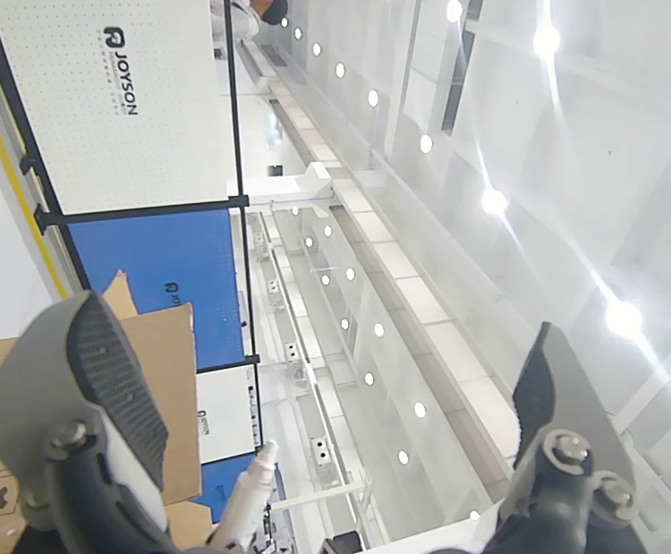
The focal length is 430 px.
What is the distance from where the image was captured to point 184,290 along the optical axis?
117.57 inches

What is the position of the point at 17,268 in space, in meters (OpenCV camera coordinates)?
(-1.570, -0.048, 2.033)

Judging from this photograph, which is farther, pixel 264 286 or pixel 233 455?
pixel 264 286

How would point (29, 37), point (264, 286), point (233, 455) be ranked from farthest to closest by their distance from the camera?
1. point (264, 286)
2. point (233, 455)
3. point (29, 37)

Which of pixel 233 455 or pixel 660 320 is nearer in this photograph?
pixel 660 320

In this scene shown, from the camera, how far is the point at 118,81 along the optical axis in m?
2.119

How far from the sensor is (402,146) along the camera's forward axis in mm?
5699

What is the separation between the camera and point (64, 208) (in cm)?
240.4

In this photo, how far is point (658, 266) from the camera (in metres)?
2.834

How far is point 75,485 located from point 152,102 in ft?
8.268

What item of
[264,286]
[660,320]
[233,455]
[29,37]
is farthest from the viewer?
[264,286]

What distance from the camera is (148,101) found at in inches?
87.32

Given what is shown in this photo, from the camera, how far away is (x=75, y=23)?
1.919m

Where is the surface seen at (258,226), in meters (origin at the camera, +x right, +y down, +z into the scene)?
(-1.363, -0.888, 7.645)

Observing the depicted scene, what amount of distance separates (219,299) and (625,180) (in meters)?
2.980

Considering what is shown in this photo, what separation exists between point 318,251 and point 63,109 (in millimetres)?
5679

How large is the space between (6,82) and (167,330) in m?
2.304

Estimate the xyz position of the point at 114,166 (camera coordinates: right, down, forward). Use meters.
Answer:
(-1.225, -0.614, 2.360)

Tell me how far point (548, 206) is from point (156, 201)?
3.060 meters

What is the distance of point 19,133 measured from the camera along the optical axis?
213.8cm

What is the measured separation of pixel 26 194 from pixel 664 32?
3885 millimetres

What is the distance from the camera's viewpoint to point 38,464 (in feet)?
0.263
